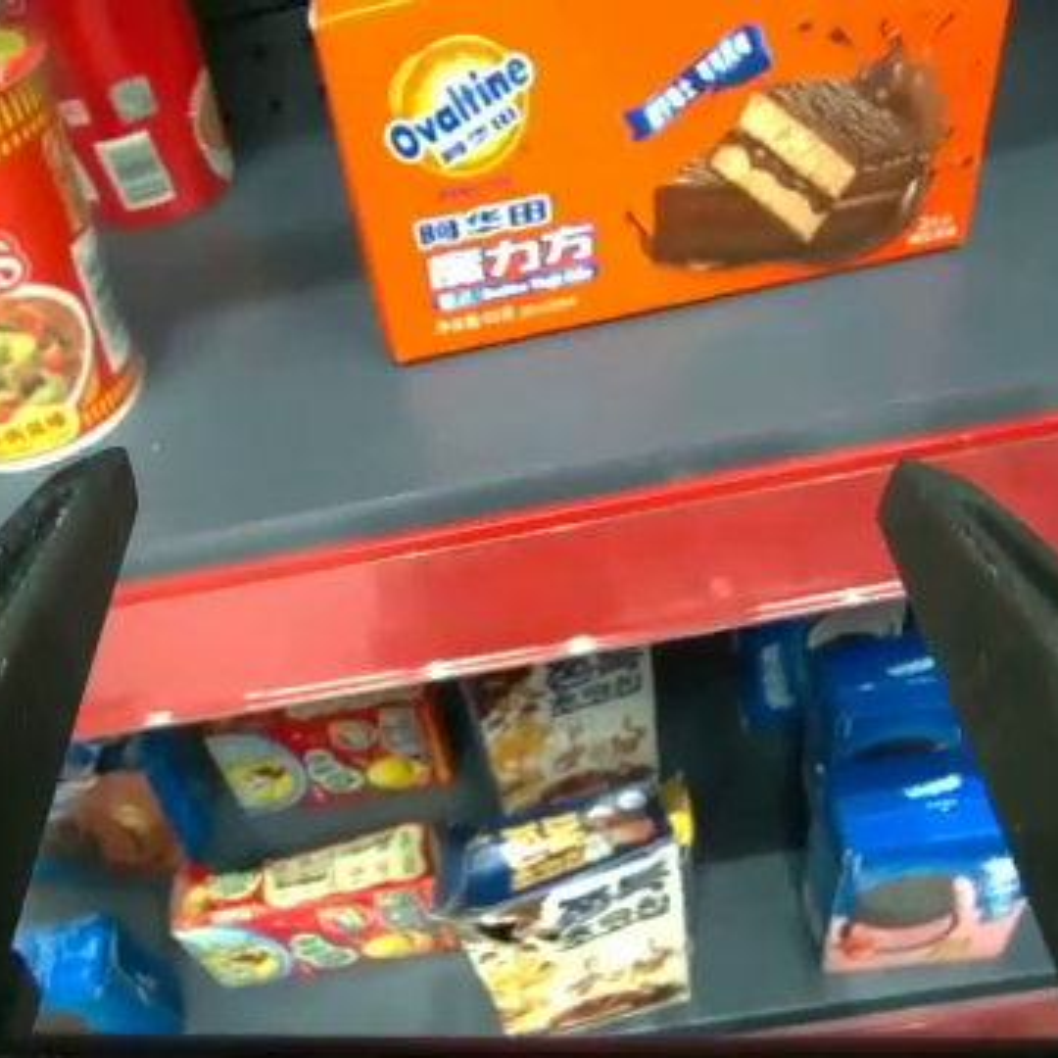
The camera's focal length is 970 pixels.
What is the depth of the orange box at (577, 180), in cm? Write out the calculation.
Actual size: about 18.0 cm
Opposite edges: (348, 180), (977, 180)
Size in the image = 977 - 348 = 629 px
Distance = focal length * actual size / size in the image = 970 * 18.0 / 629 = 27.8 cm
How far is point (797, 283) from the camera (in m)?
0.294
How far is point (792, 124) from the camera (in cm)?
26.2
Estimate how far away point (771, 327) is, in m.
0.281
